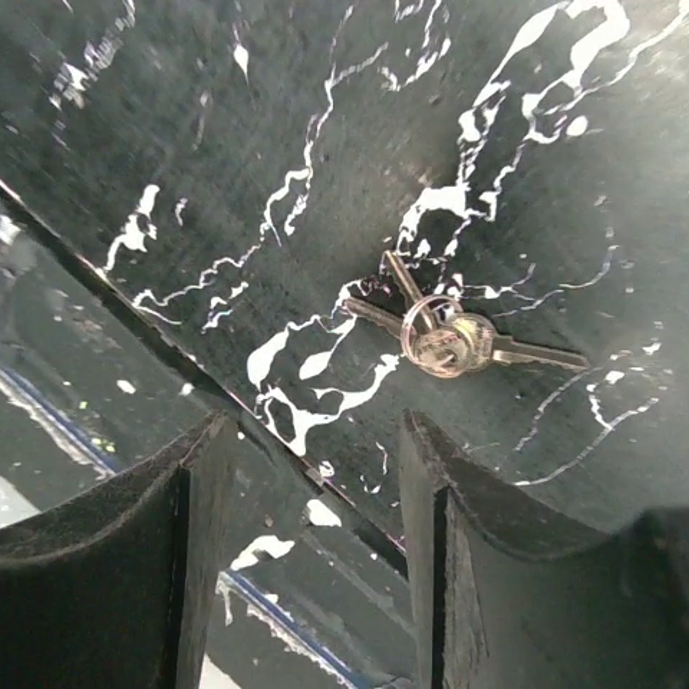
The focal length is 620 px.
the key at 444,342 depth from viewpoint - 20 centimeters
the key at 444,342 lateral offset - right by 4 centimeters
